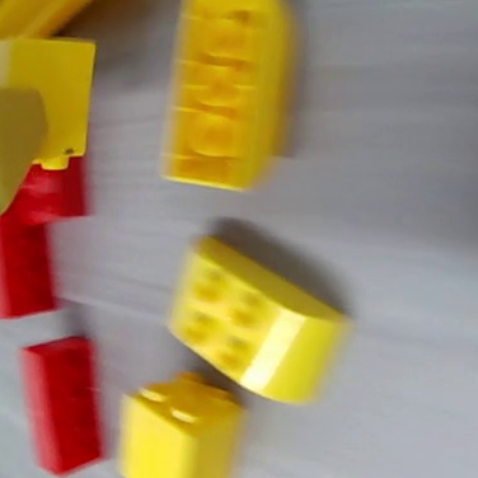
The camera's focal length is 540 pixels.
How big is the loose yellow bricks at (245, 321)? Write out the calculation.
Actual size: about 5.7 cm
Endpoints: (181, 284), (326, 369)
Size in pixels = sqrt((326 - 181)^2 + (369 - 284)^2) = 168 px
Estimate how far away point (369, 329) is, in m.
0.165
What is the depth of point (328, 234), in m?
0.168
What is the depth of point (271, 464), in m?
0.195
